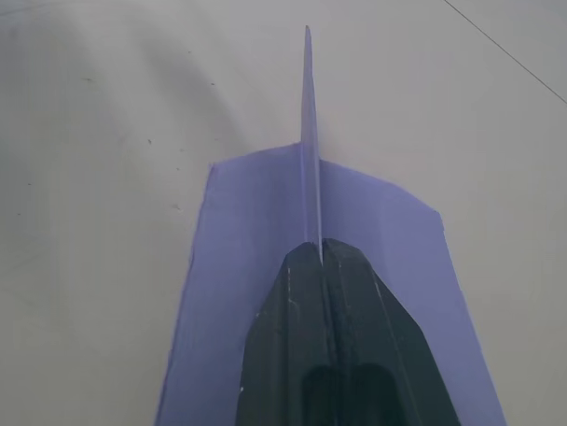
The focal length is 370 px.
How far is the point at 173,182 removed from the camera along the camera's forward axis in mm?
129

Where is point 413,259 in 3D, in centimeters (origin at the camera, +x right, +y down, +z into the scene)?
(4.3, 1.5, 12.0)

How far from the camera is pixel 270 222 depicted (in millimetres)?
115

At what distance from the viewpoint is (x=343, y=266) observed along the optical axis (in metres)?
0.074

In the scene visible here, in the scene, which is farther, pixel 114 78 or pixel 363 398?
pixel 114 78

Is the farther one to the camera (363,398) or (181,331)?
(181,331)

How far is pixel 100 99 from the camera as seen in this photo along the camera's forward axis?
0.150m

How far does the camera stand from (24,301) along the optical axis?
9.9 centimetres

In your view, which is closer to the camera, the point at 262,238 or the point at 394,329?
the point at 394,329

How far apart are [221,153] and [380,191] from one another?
0.062 m

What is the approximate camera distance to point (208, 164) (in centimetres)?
13.5

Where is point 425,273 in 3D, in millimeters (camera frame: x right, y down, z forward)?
(46, 20, 117)

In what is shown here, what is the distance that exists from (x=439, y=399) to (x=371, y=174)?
3.95 inches

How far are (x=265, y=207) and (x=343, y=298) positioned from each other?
0.059m

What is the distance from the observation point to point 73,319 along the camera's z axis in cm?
9.6

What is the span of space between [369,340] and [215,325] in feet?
0.150

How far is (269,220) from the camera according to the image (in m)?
0.116
